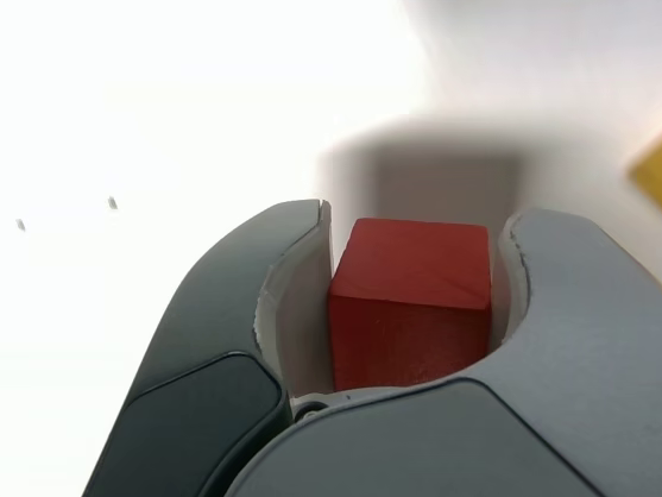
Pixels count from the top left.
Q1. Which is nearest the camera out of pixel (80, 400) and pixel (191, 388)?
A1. Pixel (191, 388)

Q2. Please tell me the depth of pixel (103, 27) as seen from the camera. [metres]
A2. 0.177 m

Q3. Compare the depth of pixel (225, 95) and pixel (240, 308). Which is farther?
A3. Pixel (225, 95)

